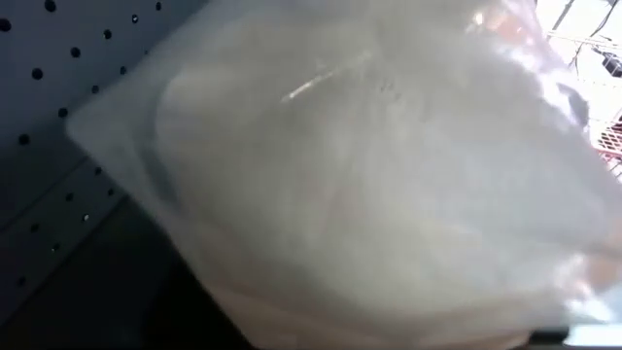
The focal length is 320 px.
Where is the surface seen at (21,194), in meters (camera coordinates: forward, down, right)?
(0.183, 0.008, -0.166)

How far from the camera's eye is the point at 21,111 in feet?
0.568

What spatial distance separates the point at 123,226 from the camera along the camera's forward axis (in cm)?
24.0

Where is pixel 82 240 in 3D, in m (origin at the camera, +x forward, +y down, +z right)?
(0.225, 0.042, -0.161)

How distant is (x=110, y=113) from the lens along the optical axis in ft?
0.703

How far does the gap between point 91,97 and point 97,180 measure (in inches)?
2.27

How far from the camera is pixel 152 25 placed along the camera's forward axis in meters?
0.236

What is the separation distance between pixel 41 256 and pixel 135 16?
6.74 inches

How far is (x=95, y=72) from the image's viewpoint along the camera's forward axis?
0.206 m

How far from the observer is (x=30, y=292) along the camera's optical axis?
20.0cm

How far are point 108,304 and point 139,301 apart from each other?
0.018 m

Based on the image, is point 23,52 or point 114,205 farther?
point 114,205

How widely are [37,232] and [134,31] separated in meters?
0.147

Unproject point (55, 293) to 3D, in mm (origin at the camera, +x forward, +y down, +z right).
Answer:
(204, 72, -163)

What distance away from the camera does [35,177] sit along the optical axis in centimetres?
18.8

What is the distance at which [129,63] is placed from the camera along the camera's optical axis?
0.226m

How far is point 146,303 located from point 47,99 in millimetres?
138

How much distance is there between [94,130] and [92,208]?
0.057 m

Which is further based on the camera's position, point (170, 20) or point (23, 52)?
point (170, 20)

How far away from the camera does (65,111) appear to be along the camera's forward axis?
0.197m
